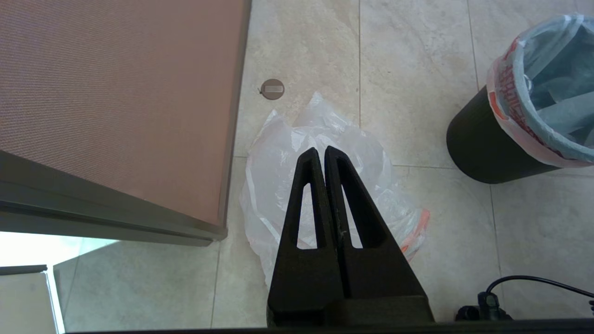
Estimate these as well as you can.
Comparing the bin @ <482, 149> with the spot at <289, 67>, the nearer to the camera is the bin @ <482, 149>.
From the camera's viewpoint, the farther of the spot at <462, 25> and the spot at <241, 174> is the spot at <462, 25>.
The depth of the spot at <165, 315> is 61 cm.
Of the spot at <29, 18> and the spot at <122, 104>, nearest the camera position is the spot at <29, 18>.
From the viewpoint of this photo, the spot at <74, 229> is 26 cm away.
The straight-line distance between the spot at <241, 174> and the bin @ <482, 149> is 52 cm.
